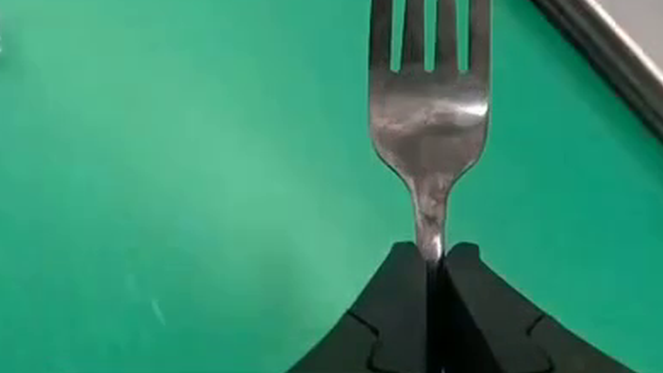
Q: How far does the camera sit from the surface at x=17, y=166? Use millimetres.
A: 292
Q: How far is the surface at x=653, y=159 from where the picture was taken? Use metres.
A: 0.361
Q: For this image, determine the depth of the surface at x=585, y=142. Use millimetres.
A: 356
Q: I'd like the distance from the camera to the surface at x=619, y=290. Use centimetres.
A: 33.3
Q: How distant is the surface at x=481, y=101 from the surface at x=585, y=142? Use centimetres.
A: 28.8
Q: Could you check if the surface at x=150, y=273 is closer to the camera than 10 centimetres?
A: No
